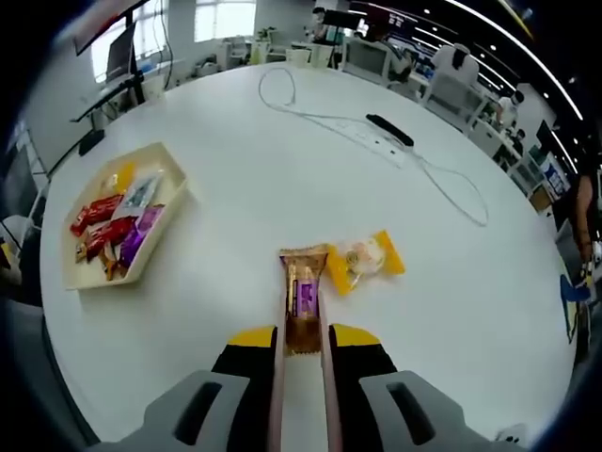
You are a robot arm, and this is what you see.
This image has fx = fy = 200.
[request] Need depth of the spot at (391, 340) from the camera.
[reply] 140 millimeters.
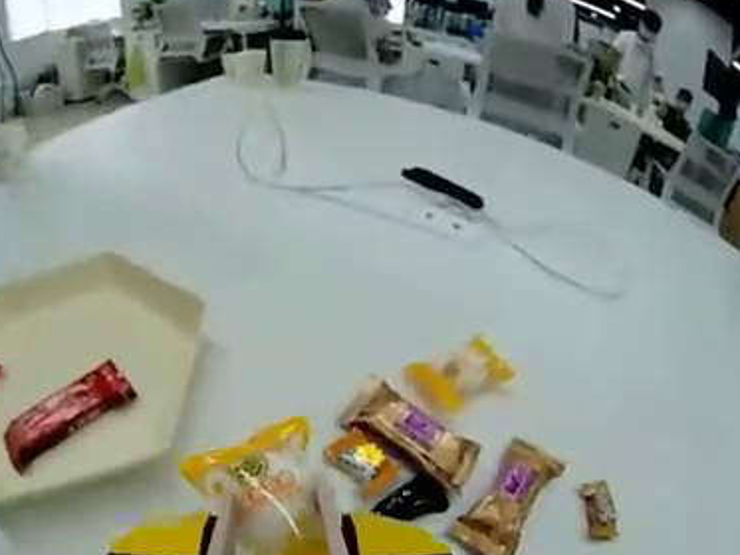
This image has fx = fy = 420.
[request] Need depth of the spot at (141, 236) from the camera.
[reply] 368 millimeters.
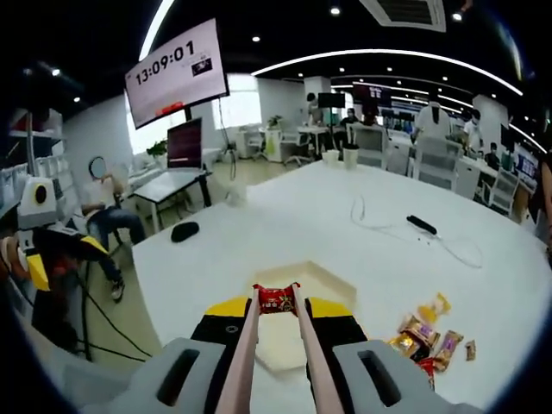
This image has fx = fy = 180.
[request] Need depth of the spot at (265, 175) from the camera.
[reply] 3359 millimeters.
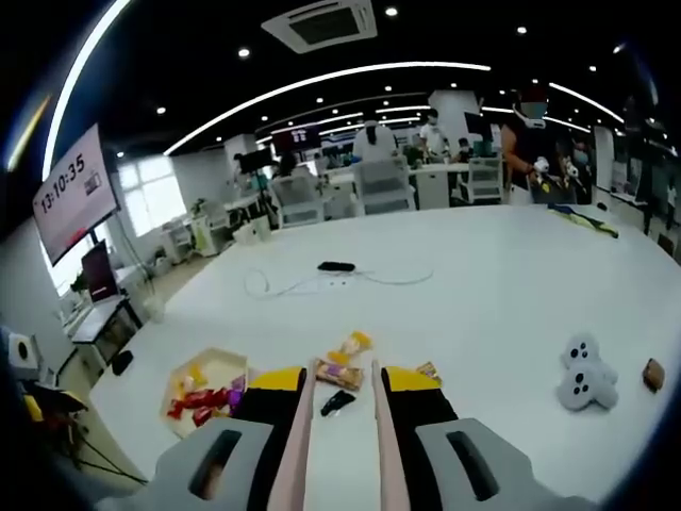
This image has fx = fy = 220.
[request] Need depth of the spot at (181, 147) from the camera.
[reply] 3923 millimeters.
